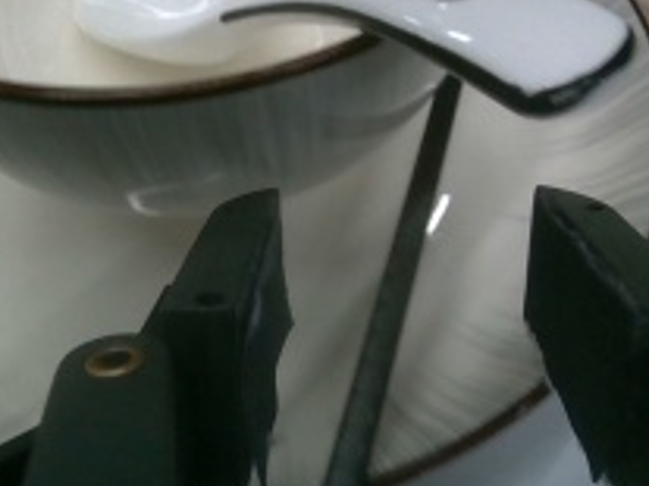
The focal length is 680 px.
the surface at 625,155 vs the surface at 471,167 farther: the surface at 471,167
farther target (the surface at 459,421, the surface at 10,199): the surface at 10,199
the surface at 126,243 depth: 150 mm
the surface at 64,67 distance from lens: 145 mm
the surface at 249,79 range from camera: 84 mm
